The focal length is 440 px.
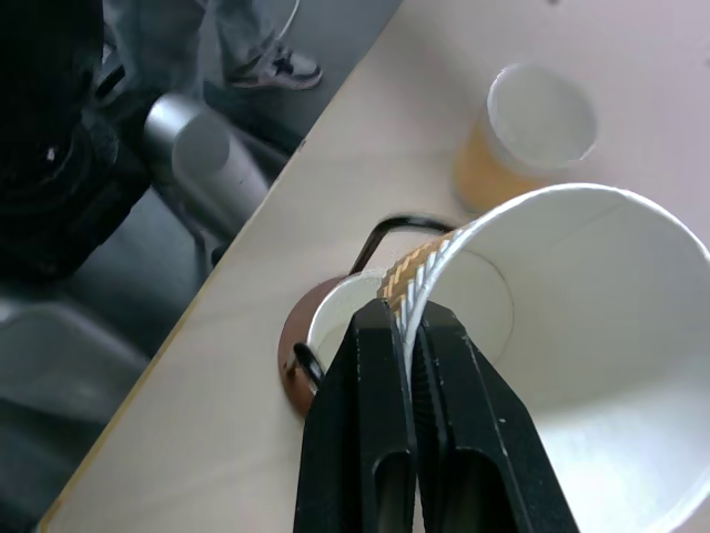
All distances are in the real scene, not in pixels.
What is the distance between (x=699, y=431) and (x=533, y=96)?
0.25 metres

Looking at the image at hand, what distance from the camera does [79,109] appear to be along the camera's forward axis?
13.10 inches

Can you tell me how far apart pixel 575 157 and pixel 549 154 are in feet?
0.09

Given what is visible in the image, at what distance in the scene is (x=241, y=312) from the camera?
0.29 metres

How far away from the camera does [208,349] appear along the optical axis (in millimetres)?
277

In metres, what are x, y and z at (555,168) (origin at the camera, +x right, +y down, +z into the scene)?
(0.127, -0.060, 0.266)

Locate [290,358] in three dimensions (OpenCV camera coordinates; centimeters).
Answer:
(-3.7, 5.8, 27.8)

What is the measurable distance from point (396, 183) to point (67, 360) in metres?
0.34

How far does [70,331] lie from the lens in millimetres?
398

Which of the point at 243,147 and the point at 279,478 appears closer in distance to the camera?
the point at 279,478

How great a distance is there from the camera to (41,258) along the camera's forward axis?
36.1 cm

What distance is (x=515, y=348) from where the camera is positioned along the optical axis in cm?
14.4

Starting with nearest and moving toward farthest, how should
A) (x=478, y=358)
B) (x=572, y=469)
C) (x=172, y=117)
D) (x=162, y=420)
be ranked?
(x=478, y=358) < (x=572, y=469) < (x=162, y=420) < (x=172, y=117)

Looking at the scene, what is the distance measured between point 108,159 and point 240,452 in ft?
0.92

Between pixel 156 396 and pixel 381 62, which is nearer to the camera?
pixel 156 396

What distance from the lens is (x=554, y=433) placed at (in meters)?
0.12

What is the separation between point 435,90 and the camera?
371 millimetres

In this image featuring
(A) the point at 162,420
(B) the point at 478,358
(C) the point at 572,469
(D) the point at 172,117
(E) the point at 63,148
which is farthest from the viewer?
(D) the point at 172,117

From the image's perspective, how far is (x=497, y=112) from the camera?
29.1 centimetres

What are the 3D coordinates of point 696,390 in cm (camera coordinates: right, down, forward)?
(7.6, 2.7, 9.5)

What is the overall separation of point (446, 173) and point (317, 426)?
31.1 cm

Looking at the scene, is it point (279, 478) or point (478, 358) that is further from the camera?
point (279, 478)

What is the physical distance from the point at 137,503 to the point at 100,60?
1.016 feet
